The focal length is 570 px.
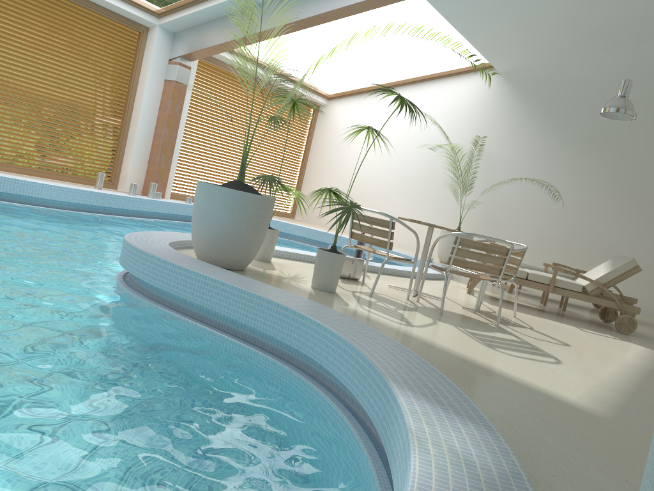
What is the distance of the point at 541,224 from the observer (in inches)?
446

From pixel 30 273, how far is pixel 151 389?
2.07 m

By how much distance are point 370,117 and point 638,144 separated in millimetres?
5863

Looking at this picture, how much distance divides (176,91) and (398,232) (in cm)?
576

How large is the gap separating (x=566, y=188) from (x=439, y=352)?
888 centimetres

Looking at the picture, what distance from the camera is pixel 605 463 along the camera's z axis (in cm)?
216

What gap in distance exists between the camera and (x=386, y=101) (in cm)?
1353

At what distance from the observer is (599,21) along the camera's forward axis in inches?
376

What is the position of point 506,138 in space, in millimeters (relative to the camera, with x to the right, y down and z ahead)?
(3752, -2233, 11821)

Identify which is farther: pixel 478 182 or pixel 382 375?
pixel 478 182

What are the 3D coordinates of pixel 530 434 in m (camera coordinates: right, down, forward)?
(0.82, 0.76, 2.29)

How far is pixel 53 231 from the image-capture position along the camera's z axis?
606cm

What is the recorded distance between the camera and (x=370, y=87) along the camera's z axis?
13659 mm

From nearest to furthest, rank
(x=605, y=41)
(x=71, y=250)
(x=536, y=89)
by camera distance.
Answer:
(x=71, y=250), (x=605, y=41), (x=536, y=89)

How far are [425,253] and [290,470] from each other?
3.87 metres

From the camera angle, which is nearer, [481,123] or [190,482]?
[190,482]

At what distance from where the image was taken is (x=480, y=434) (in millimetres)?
1929

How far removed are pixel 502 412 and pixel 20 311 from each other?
8.54ft

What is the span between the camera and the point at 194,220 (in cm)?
454

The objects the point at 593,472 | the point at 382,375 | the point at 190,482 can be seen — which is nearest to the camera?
the point at 190,482

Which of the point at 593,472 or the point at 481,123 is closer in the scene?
the point at 593,472

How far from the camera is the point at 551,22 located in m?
9.63

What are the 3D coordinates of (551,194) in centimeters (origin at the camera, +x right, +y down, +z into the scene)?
(446, -101, 1124)
